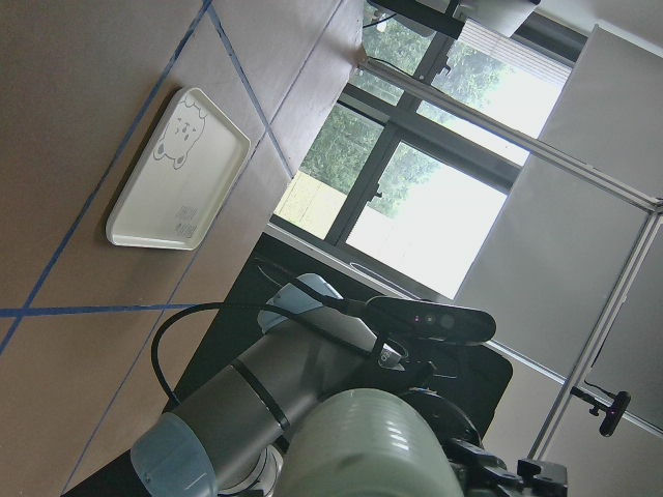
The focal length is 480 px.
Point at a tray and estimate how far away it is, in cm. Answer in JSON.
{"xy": [190, 165], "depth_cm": 70.8}
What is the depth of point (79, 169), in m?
0.49
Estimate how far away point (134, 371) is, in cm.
91.9
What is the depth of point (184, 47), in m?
0.55
